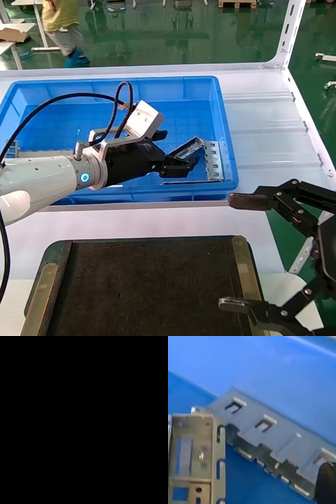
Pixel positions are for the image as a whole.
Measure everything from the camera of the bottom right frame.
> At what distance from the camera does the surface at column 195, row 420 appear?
Estimated at 223 millimetres.
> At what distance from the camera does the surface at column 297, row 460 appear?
Estimated at 216 millimetres.
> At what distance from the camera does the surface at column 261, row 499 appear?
Estimated at 210 millimetres.
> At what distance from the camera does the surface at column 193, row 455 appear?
Estimated at 213 millimetres.
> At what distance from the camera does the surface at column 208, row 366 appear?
Estimated at 256 millimetres.
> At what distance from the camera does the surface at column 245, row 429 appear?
Estimated at 228 millimetres.
